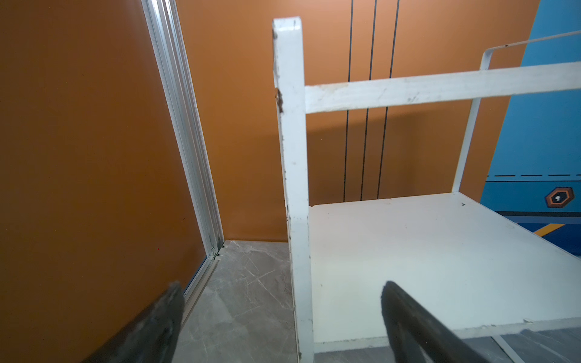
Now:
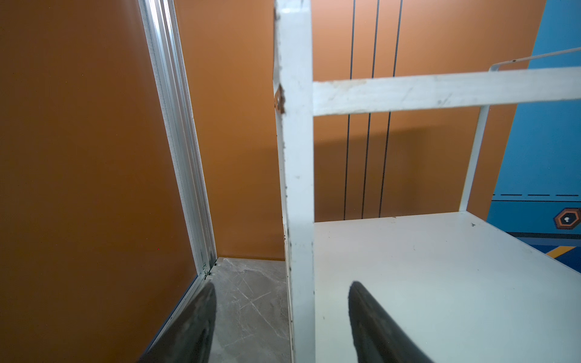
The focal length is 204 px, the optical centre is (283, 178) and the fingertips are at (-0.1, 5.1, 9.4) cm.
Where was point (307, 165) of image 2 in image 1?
[302, 154]
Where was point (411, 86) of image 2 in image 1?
[385, 87]
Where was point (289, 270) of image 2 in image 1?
[290, 252]
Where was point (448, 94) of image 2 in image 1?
[416, 93]
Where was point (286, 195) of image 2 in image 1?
[285, 178]
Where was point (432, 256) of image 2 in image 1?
[422, 233]
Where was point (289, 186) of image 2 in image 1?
[287, 171]
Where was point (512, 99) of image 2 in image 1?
[471, 95]
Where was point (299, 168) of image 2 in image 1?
[295, 156]
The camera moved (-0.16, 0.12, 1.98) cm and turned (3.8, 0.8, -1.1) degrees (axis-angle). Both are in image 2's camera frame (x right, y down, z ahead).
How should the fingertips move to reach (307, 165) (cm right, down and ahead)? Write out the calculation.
In image 1: (302, 154)
Lens distortion: small
Corrected for the turn = (302, 154) rotated by (-3.8, -0.8, 1.1) degrees = (299, 168)
Parallax in x = 299 − 307 = -8 px, too small to triangulate
Depth by eye ≈ 7.7 cm
Right of the camera = (x − centre x) × depth / focal length = (307 − 283) × 7.7 / 204 = 0.9 cm
Down from the camera = (y − centre y) × depth / focal length = (165 − 178) × 7.7 / 204 = -0.5 cm
From the fingertips = (right, down, depth) − fingertips = (0.9, -0.5, 7.7) − (-0.1, 5.1, 9.4) = (1.0, -5.6, -1.7) cm
Between the fingers? no
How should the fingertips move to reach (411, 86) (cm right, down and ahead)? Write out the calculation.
In image 1: (385, 87)
Lens distortion: small
Corrected for the turn = (385, 87) rotated by (-3.8, -0.8, 1.1) degrees = (380, 105)
Parallax in x = 380 − 411 = -31 px
Pixels from centre = 380 − 283 = 97 px
Depth = (focal length × move right − pixels from centre × move ahead) / parallax = (204 × (-0.16) − 97 × 1.98) / (-31) = (-32.64 − 192.06) / (-31) = -224.7 / (-31) = 7.2 cm
Right of the camera ≈ 4.6 cm
Down from the camera ≈ -3.0 cm
From the fingertips = (right, down, depth) − fingertips = (4.6, -3.0, 7.2) − (-0.1, 5.1, 9.4) = (4.7, -8.1, -2.2) cm
Between the fingers? no
